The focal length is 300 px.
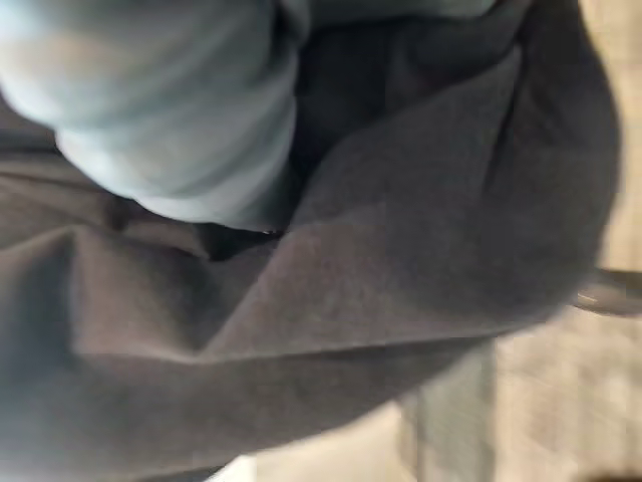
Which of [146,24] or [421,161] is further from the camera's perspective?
[421,161]

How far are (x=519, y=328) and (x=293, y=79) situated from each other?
0.088 metres

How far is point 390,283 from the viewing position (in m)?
0.077

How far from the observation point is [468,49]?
0.268 feet

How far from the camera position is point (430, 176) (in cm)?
8.1

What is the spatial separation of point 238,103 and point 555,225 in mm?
88

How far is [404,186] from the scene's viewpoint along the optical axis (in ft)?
0.262

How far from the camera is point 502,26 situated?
80 millimetres

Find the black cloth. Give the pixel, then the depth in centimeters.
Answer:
(402, 280), 7.7 centimeters

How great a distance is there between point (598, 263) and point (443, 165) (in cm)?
5.3

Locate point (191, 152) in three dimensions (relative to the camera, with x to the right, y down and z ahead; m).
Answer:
(-0.026, -0.022, 0.066)

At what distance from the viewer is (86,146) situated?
63 millimetres

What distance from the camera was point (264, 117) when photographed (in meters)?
0.068

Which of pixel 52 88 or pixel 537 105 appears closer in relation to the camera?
pixel 52 88

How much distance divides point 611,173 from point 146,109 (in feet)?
0.387

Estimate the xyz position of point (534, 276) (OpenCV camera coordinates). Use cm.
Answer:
(6.1, 0.7, 8.3)

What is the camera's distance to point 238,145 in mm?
69
